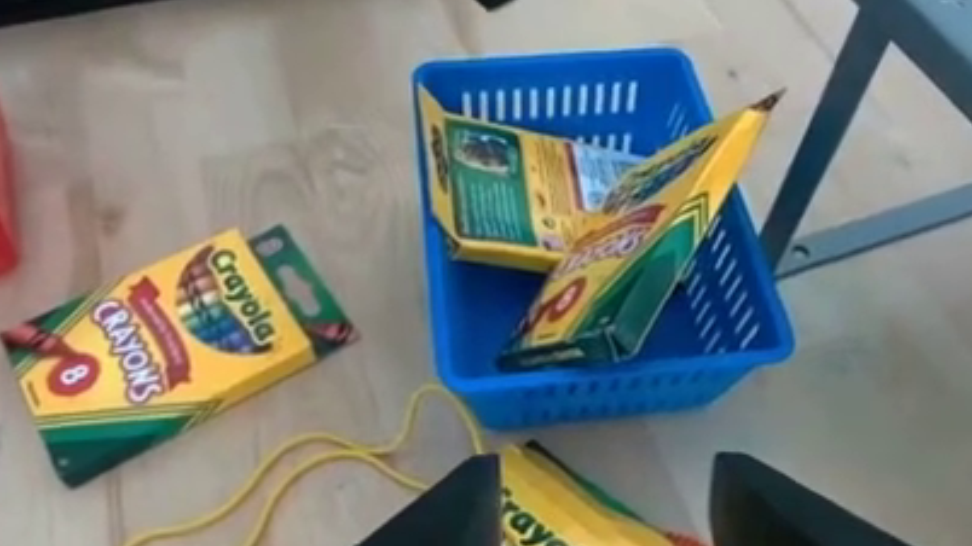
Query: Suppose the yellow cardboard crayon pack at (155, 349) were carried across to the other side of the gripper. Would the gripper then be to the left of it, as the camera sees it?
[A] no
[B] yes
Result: B
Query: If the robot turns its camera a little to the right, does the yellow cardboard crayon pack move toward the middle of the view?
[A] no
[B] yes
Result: A
